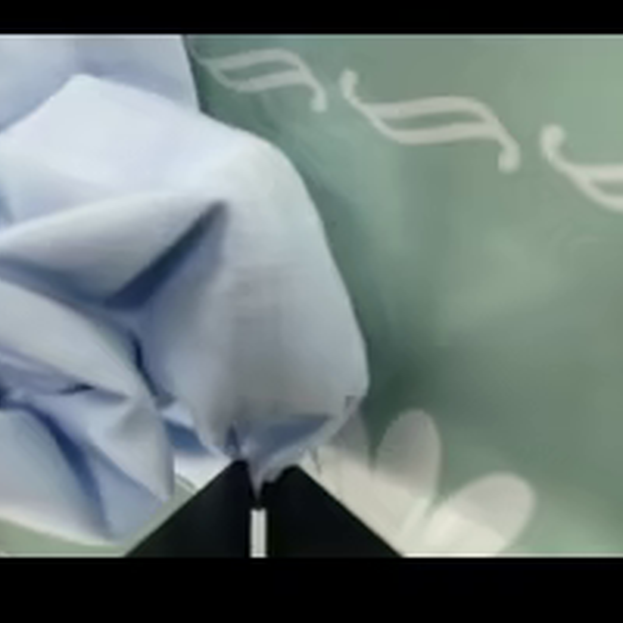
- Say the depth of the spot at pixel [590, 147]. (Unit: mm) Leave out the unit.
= 110
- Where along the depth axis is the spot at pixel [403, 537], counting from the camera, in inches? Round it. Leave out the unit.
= 7
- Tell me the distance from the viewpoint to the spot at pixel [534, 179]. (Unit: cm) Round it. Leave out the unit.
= 12
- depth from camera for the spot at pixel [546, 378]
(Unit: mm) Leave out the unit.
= 129
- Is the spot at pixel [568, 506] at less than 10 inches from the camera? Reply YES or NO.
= YES
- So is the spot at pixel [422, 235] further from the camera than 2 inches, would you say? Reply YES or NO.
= YES
